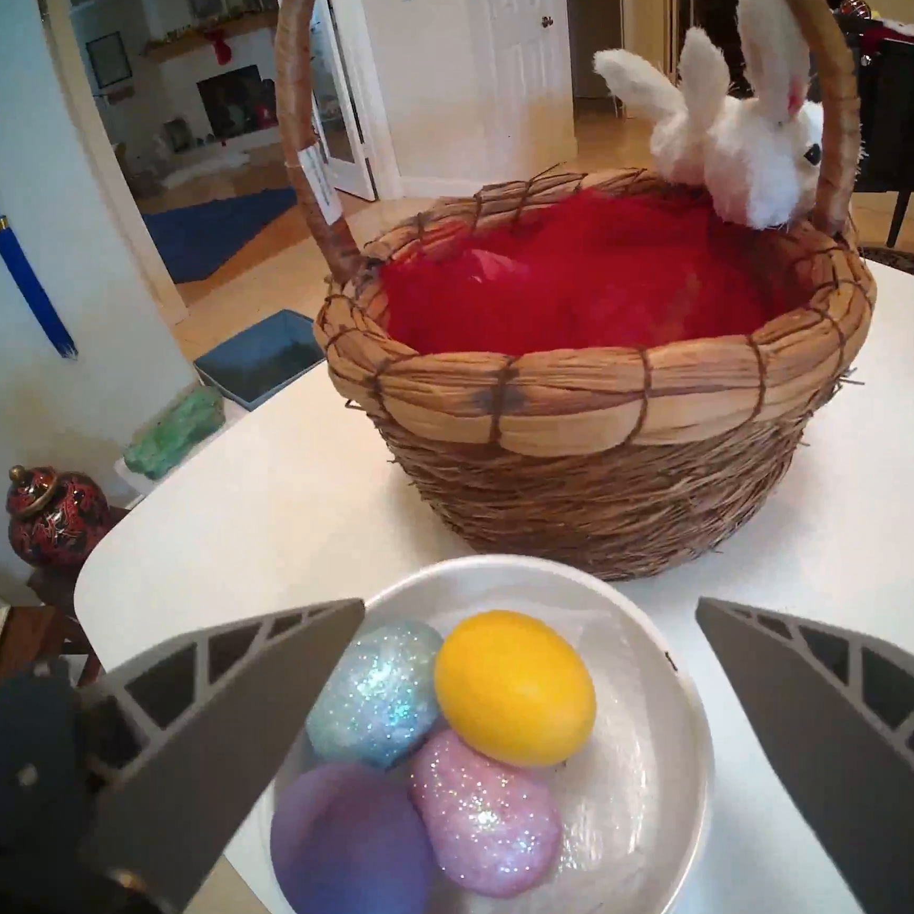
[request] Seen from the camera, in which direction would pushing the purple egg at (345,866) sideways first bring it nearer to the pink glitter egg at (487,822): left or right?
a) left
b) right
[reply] b
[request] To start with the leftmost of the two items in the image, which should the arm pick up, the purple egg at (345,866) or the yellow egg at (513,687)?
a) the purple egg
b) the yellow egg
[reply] a
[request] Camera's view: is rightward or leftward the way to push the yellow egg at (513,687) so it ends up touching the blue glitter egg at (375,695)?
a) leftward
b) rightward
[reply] a
